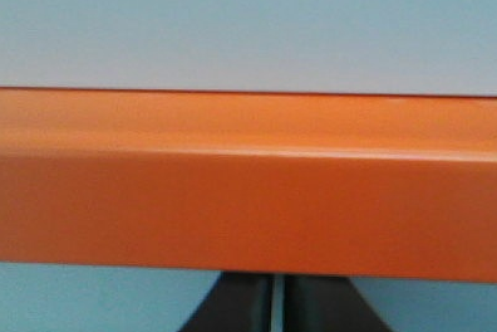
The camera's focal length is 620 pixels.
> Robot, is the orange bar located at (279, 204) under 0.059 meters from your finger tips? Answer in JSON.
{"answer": true}
